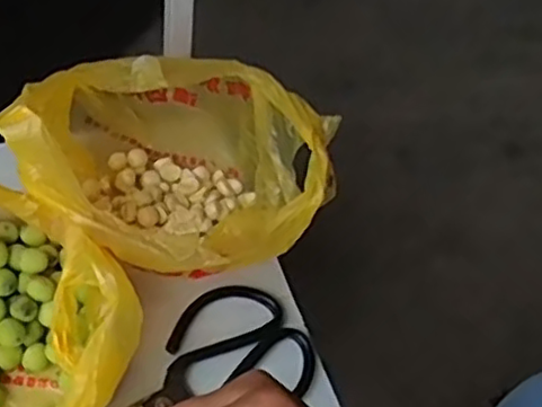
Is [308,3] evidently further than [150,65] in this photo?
Yes

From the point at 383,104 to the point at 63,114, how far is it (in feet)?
2.762

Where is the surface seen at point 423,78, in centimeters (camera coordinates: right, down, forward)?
(25.6, -21.5, 132.9)

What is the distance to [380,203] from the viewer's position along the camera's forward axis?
1.153 m

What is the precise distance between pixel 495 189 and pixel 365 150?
232 mm

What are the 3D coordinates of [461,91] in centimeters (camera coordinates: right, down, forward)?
(32.5, -19.4, 135.6)

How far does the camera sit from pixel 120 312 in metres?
0.448

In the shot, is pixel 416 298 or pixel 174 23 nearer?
pixel 174 23

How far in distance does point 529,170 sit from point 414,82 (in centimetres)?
28.2

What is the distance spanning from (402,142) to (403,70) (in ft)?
0.495

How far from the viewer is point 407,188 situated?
121.3 cm

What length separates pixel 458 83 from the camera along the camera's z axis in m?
1.359

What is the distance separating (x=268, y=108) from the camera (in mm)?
506

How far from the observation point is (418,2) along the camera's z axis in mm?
1600

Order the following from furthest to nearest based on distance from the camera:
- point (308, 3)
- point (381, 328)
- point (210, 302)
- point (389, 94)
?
1. point (308, 3)
2. point (389, 94)
3. point (381, 328)
4. point (210, 302)

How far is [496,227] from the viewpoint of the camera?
1.246m

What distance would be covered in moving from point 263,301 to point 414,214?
64.7 centimetres

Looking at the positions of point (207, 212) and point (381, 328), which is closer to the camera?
point (207, 212)

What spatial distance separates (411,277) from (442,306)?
0.184 ft

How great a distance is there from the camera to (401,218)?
116.3 cm

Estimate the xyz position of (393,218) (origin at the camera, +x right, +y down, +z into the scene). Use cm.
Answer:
(18.2, 2.3, 115.6)

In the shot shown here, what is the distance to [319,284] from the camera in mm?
1054

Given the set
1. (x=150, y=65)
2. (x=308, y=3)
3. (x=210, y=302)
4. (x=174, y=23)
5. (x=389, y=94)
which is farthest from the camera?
(x=308, y=3)
